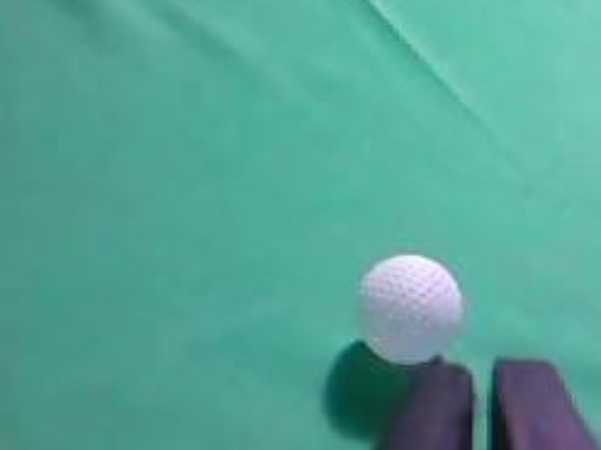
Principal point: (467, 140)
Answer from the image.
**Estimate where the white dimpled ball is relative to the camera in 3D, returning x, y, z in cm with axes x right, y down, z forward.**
(-2.1, 5.6, 42.8)

